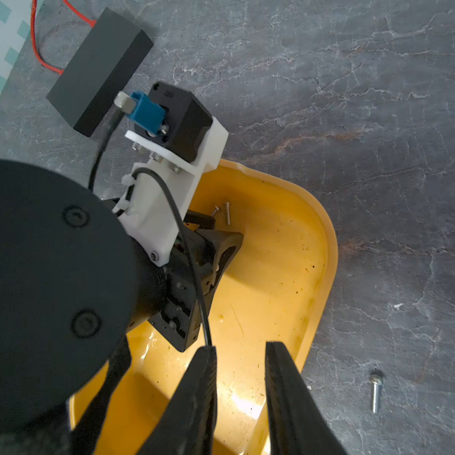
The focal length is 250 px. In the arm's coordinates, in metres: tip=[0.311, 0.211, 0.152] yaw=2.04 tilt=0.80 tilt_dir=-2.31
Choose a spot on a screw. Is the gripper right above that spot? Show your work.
Screw: pixel (376, 380)
Where the gripper would land: (296, 326)
Gap right in the picture ≈ 0.058 m
Gap up in the picture ≈ -0.033 m
Picture right, in the arm's axes = (cos(yaw), sin(yaw)) = (cos(2.04), sin(2.04)) = (-0.452, 0.892)
Picture up, in the arm's axes = (-sin(yaw), cos(yaw)) = (-0.892, -0.452)
Move = gap right × picture right + gap up × picture up = 0.058 × (-0.452, 0.892) + (-0.033) × (-0.892, -0.452) = (0.003, 0.067) m
Target = tip + move = (0.311, 0.211) + (0.003, 0.067) = (0.314, 0.278) m
Length of the move = √(0.003² + 0.067²) = 0.067 m
Lined up (within 0.02 m)? 0.067 ≥ 0.02, so no
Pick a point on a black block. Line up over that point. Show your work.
Black block: pixel (110, 54)
Where the gripper would land: (296, 326)
Gap right in the picture ≈ -0.235 m
Gap up in the picture ≈ 0.326 m
Picture right, in the arm's axes = (cos(yaw), sin(yaw)) = (cos(2.04), sin(2.04)) = (-0.452, 0.892)
Picture up, in the arm's axes = (-sin(yaw), cos(yaw)) = (-0.892, -0.452)
Move = gap right × picture right + gap up × picture up = -0.235 × (-0.452, 0.892) + 0.326 × (-0.892, -0.452) = (-0.185, -0.357) m
Target = tip + move = (0.311, 0.211) + (-0.185, -0.357) = (0.126, -0.146) m
Length of the move = √((-0.185)² + (-0.357)²) = 0.402 m
Already lined up (within 0.02 m)? 0.402 ≥ 0.02, so no
